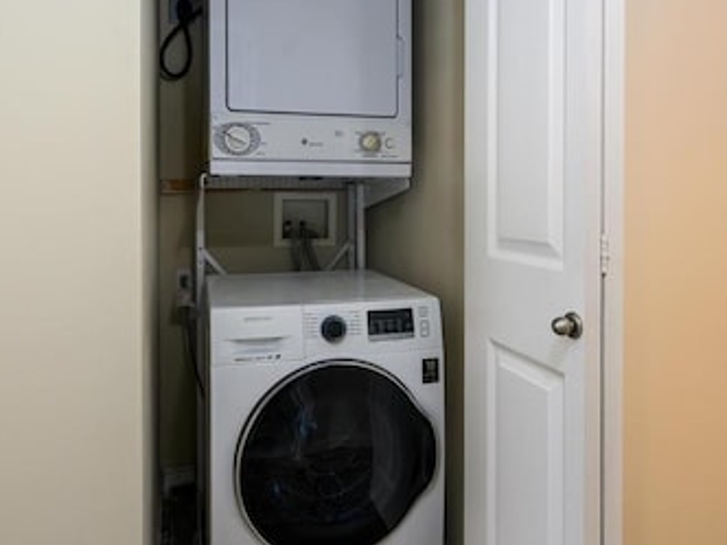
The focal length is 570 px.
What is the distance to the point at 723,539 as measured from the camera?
5.24 feet

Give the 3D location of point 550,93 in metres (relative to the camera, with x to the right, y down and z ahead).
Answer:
(0.34, -0.33, 1.03)

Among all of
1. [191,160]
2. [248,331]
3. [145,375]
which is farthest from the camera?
[191,160]

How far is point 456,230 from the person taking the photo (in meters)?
1.61

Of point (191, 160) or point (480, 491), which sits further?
point (191, 160)

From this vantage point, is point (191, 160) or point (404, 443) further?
point (191, 160)

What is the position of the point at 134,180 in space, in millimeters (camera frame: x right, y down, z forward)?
(-428, -175, 1033)

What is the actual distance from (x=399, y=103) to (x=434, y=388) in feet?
2.69

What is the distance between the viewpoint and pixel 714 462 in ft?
5.10

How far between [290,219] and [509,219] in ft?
3.85

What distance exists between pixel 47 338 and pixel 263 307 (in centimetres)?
52

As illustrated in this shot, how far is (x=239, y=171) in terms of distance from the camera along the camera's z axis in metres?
1.56

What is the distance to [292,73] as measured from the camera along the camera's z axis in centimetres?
157

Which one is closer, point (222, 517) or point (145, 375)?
point (145, 375)

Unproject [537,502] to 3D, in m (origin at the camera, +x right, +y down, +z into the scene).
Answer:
(0.32, 0.42, 1.16)

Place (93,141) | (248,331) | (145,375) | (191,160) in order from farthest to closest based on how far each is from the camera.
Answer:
(191,160) > (248,331) > (145,375) > (93,141)

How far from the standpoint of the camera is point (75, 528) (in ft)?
3.54

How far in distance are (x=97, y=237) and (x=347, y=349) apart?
2.25 ft

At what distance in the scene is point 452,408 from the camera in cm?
176

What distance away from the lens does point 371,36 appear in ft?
5.32

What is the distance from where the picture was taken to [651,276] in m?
1.43

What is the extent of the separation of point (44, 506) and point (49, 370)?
0.80ft

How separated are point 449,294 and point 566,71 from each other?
0.81 meters
